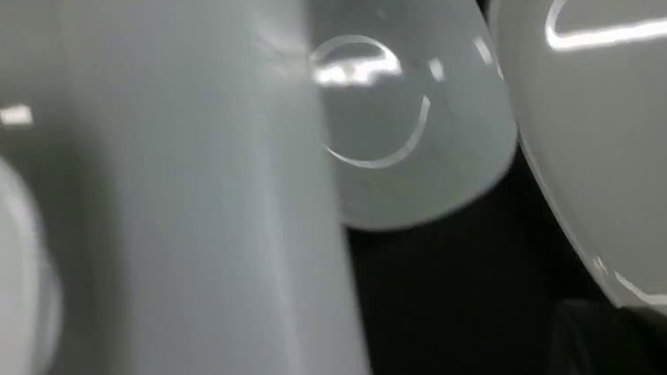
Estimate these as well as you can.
**Question:** Estimate the distance between the camera and the point at <531, 258>.
**Answer:** 40.0 cm.

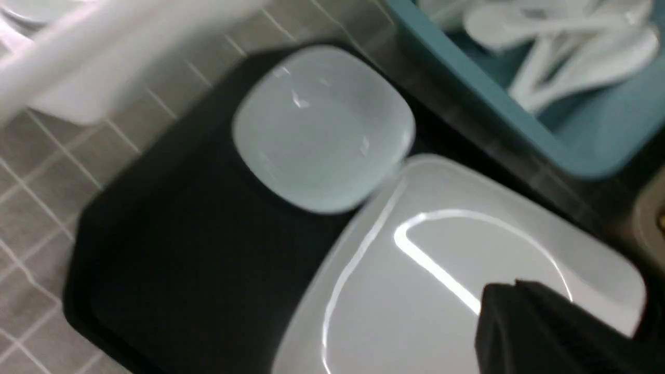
**Question:** Estimate the distance between the camera and the point at <340, 291>.
**Answer:** 36.9 cm.

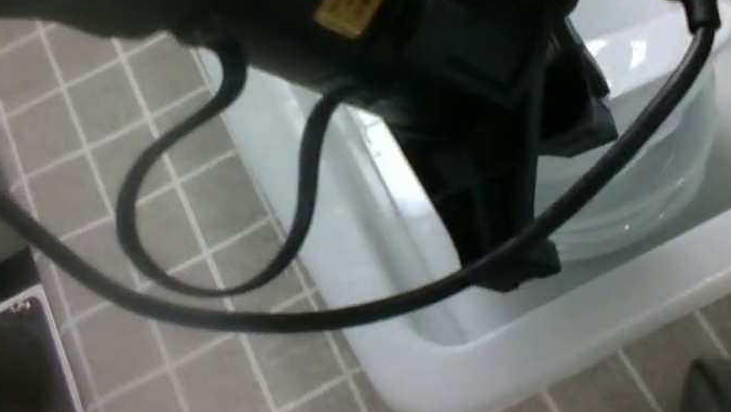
**Question:** Estimate the distance between the camera and the point at <58, 298>.
**Answer:** 52.7 cm.

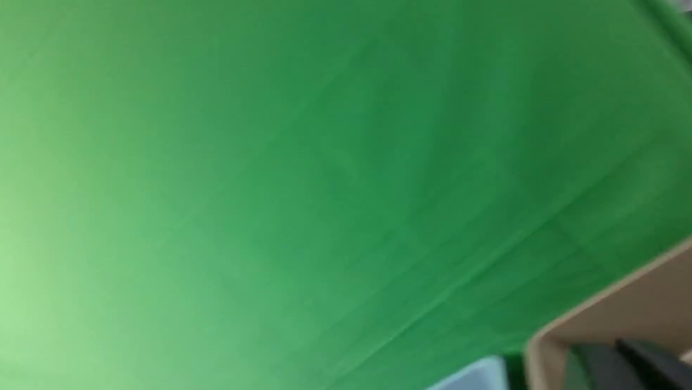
**Question:** Estimate the distance between the camera and the point at <311, 127>.
**Answer:** 68.9 cm.

